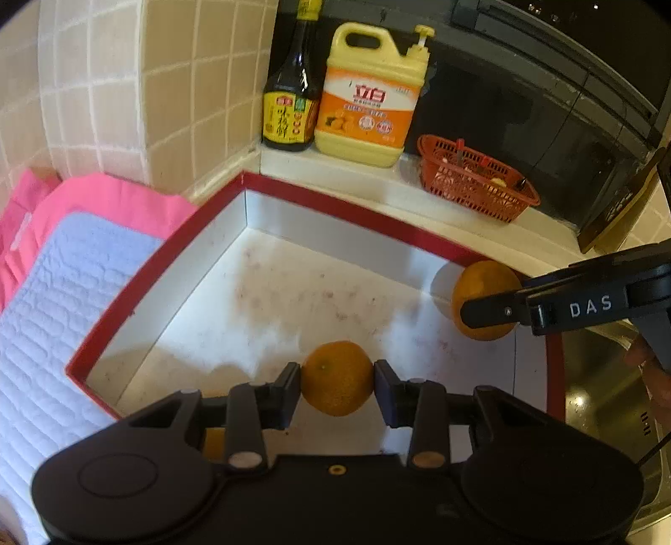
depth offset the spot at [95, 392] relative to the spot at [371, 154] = -0.328 m
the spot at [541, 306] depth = 0.121 m
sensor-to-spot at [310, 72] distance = 0.405 m
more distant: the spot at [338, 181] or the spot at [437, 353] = The spot at [338, 181]
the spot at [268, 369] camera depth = 0.219 m
